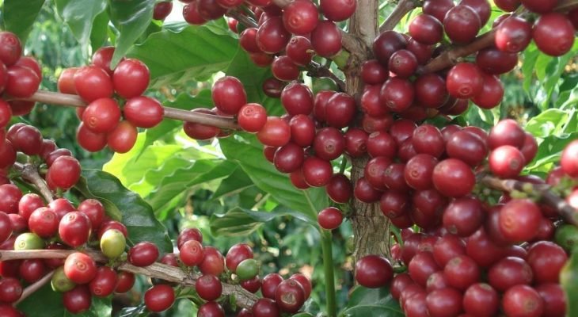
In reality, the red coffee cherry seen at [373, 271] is 1.3 centimeters wide.
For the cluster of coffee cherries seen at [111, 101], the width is 4.0 centimeters.
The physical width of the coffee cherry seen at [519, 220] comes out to 1.3 centimeters.
